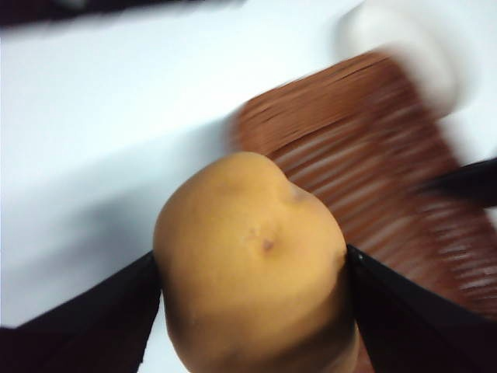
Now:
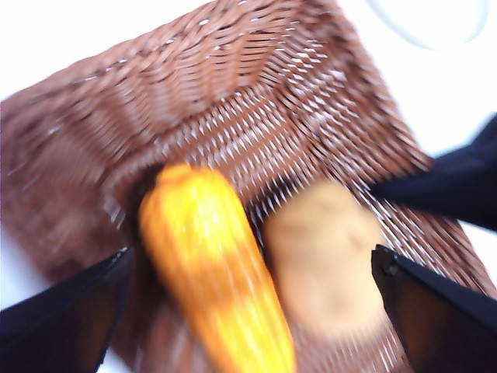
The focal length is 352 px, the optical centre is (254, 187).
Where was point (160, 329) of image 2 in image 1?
on the gripper
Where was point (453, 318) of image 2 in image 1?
on the gripper
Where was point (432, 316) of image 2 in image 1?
on the gripper
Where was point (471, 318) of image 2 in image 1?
on the gripper
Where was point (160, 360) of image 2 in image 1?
on the gripper
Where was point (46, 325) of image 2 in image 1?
on the gripper
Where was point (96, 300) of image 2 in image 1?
on the gripper
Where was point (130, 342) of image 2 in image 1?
on the gripper
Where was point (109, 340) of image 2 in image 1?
on the gripper
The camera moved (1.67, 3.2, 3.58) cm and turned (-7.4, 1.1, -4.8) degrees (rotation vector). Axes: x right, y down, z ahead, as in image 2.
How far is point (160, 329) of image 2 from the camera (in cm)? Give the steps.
Match in image 1: it moves with the camera, so can't triangulate
Depth by eye ≈ 9.0 cm
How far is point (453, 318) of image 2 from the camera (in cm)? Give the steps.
Match in image 1: it moves with the camera, so can't triangulate
Depth by eye ≈ 7.5 cm
